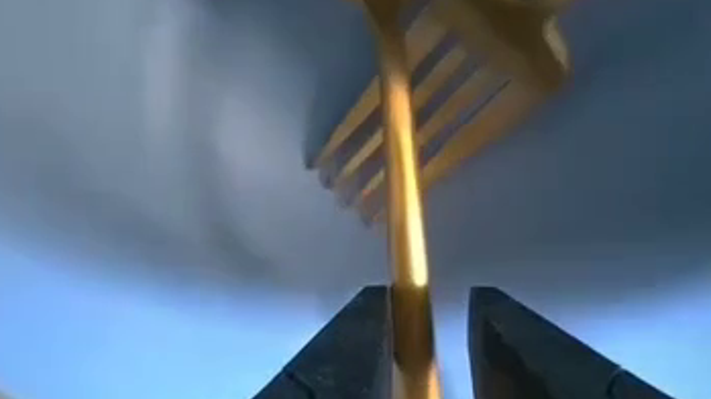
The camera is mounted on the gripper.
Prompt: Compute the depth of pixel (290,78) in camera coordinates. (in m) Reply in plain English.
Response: 0.130 m, roughly.

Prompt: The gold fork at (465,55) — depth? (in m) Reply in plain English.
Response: 0.118 m or so.

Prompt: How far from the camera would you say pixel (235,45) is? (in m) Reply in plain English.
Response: About 0.124 m from the camera.

